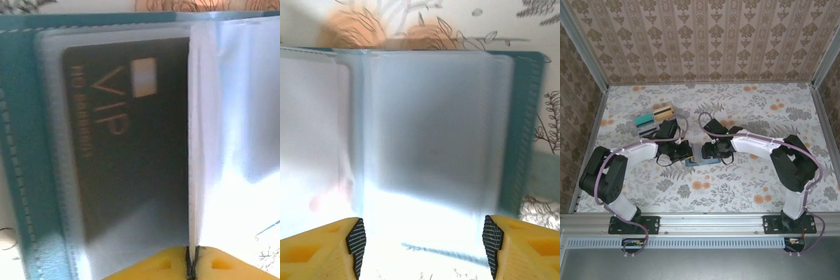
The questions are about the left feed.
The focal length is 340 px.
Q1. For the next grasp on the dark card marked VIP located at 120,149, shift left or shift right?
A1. Left

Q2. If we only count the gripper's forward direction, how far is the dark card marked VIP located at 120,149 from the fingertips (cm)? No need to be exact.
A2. Roughly 2 cm

